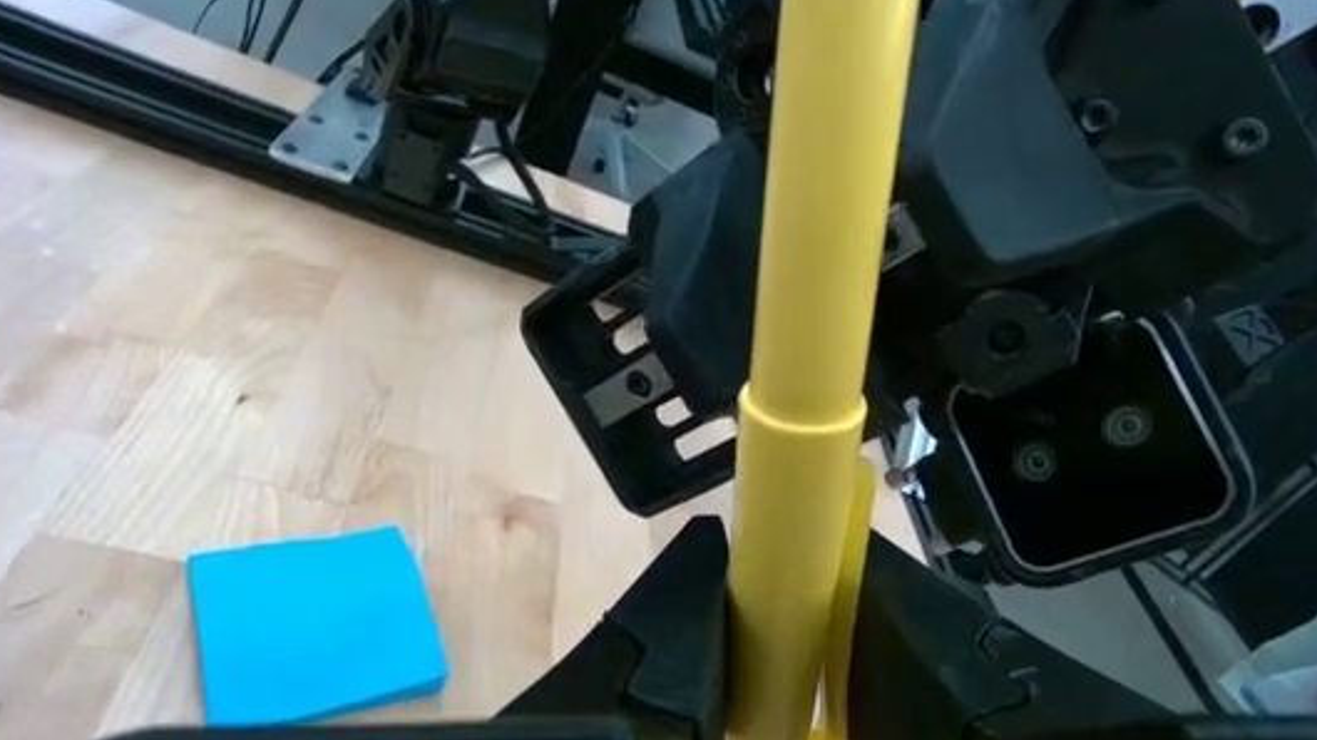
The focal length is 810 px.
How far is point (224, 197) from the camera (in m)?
0.47
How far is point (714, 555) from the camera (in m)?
0.09
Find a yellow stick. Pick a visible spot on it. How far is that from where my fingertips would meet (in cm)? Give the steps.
Where the fingertips would meet: at (764, 543), depth ≈ 11.0 cm
Yellow stick: at (779, 428), depth ≈ 7.4 cm
Forward = object depth − fingertip depth = 7.4 − 11.0 = -3.6 cm
Right of the fingertips ≈ -0.2 cm
Down from the fingertips ≈ -1.7 cm
Distance = √(forward² + right² + down²) = √((-3.6)² + (-0.2)² + (-1.7)²) = 4.0 cm
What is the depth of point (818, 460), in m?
0.07
